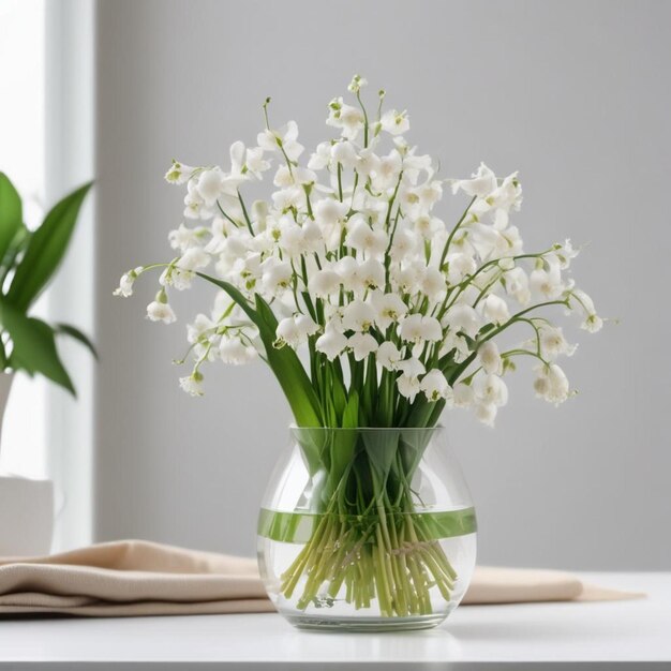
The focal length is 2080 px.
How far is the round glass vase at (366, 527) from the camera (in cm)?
130.1
